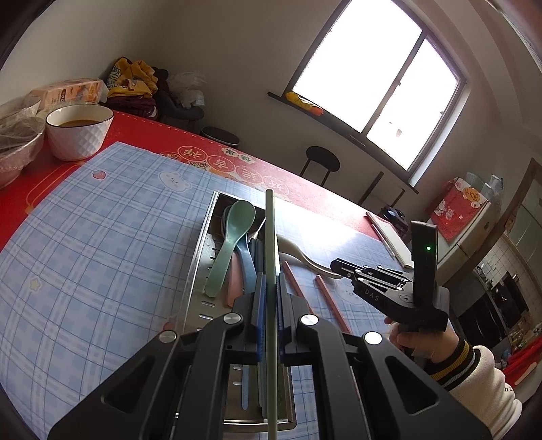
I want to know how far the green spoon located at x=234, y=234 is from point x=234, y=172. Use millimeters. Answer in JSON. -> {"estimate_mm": 246}
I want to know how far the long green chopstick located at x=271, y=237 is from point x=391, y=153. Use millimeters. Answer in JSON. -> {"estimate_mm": 1871}
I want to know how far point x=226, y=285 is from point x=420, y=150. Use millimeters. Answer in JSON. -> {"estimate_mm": 2108}
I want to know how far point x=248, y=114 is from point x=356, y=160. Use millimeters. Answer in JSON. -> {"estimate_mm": 838}
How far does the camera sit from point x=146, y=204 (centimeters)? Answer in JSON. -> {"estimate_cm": 25.9}
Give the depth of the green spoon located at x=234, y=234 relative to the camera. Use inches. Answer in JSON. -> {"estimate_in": 10.4}
